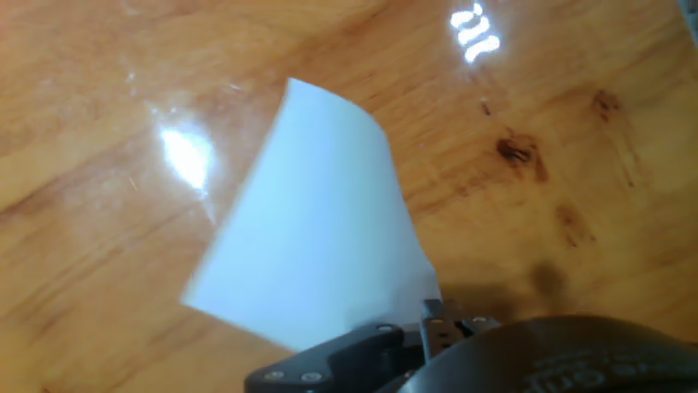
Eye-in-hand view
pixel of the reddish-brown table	x=567, y=142
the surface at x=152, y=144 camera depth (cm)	41.4
